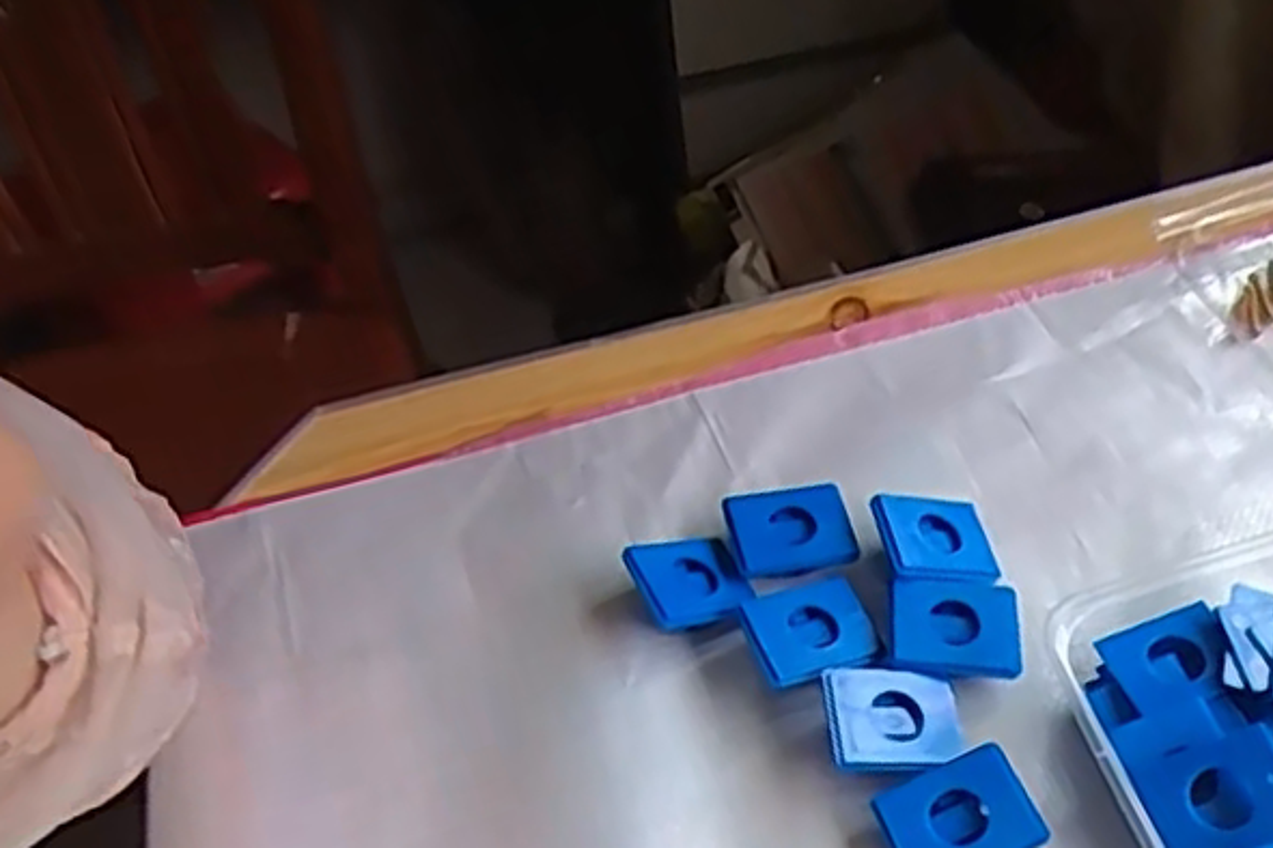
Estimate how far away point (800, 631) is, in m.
0.40
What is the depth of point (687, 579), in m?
0.41
